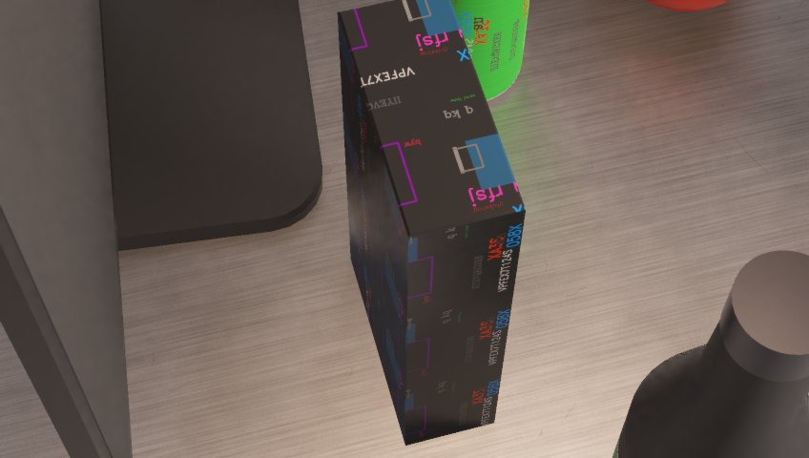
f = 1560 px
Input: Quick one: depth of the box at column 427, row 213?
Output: 47.6 cm.
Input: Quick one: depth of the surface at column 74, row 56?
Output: 50.8 cm.
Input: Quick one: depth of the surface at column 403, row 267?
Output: 50.2 cm.
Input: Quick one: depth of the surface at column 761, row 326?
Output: 39.7 cm.
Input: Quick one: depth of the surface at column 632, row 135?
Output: 69.8 cm.
